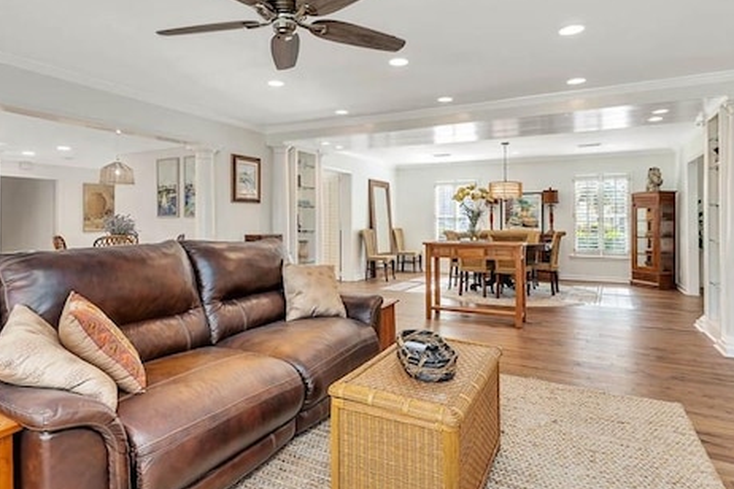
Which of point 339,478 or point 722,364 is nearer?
point 339,478

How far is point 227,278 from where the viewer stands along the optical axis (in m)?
2.90

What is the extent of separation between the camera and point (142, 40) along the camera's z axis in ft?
10.7

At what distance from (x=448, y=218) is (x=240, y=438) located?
906 cm

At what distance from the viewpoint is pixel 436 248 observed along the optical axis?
18.7 feet

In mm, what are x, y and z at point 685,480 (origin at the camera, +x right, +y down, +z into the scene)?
(1380, 1027, 2138)

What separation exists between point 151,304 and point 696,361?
13.6ft

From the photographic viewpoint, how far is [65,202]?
30.0 ft

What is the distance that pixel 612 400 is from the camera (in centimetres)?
306

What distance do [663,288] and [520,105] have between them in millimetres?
4962

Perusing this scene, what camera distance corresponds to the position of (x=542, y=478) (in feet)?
6.95

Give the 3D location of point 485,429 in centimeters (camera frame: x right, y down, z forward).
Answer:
(49, 77, 201)

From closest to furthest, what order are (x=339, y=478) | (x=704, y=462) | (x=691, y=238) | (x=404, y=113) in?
(x=339, y=478), (x=704, y=462), (x=404, y=113), (x=691, y=238)

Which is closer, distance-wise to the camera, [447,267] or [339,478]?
[339,478]

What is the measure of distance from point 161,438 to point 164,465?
0.09m

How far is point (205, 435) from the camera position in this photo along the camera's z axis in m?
1.71

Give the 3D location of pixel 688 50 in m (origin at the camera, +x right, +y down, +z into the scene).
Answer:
(2.34, -1.42, 3.64)

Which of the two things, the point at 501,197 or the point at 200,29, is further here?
the point at 501,197

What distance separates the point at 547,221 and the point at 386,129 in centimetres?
531

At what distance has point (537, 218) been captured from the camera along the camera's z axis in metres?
9.79

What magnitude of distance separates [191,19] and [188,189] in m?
4.51

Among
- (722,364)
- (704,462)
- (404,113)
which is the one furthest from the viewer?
(404,113)

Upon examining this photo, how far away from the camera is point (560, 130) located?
5791mm
